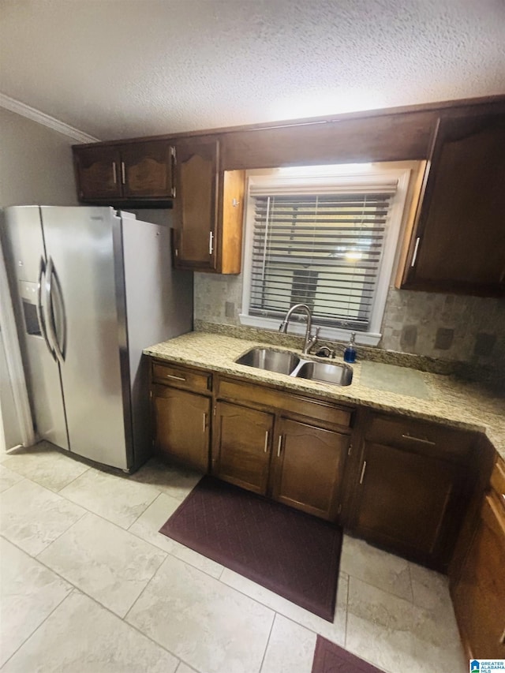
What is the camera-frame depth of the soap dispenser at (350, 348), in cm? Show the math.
Edges: (352, 333), (352, 363)
True span parallel to the image plane ≈ 21.0 cm
Span in pixels = 363 - 333 = 30 px
Focal length ≈ 280 px
Distance = focal length * true span / span in pixels = 280 * 21.0 / 30 = 196.0 cm
